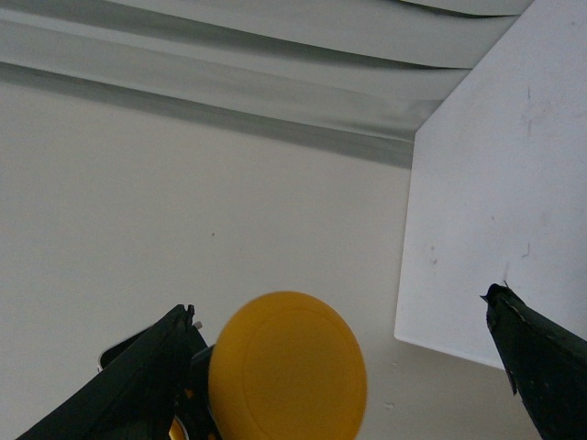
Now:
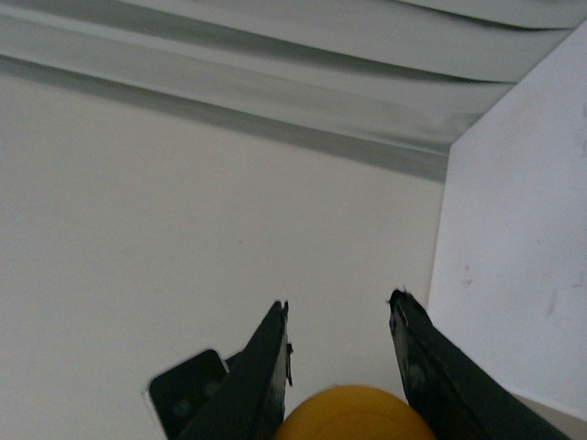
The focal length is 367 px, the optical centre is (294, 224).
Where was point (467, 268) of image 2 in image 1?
[432, 248]
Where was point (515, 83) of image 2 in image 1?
[469, 69]
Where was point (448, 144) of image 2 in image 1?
[412, 130]
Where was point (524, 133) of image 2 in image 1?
[479, 116]
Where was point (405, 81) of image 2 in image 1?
[367, 69]
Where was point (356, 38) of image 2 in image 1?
[316, 28]
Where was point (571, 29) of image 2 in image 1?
[517, 16]
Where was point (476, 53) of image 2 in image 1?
[432, 41]
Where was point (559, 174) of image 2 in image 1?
[509, 153]
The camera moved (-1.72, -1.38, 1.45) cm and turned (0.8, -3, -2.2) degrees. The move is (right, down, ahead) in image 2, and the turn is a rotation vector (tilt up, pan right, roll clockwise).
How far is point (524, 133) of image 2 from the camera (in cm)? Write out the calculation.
In image 1: (479, 116)
Lens distortion: small
Corrected for the turn = (479, 116) rotated by (-0.8, 3, 2.2) degrees = (507, 126)
Parallax in x = 507 − 524 = -17 px
Pixels from centre = 507 − 294 = 213 px
Depth = (focal length × move right − pixels from centre × move ahead) ÷ parallax = (367 × (-1.72) − 213 × 1.45) ÷ (-17) = (-631.24 − 308.85) ÷ (-17) = -940.09 ÷ (-17) = 55.3 cm
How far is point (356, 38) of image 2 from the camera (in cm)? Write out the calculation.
In image 1: (316, 28)
Lens distortion: small
Corrected for the turn = (316, 28) rotated by (-0.8, 3, 2.2) degrees = (343, 35)
Parallax in x = 343 − 356 = -13 px
Pixels from centre = 343 − 294 = 49 px
Depth = (focal length × move right − pixels from centre × move ahead) ÷ parallax = (367 × (-1.72) − 49 × 1.45) ÷ (-13) = (-631.24 − 71.05) ÷ (-13) = -702.29 ÷ (-13) = 54.0 cm
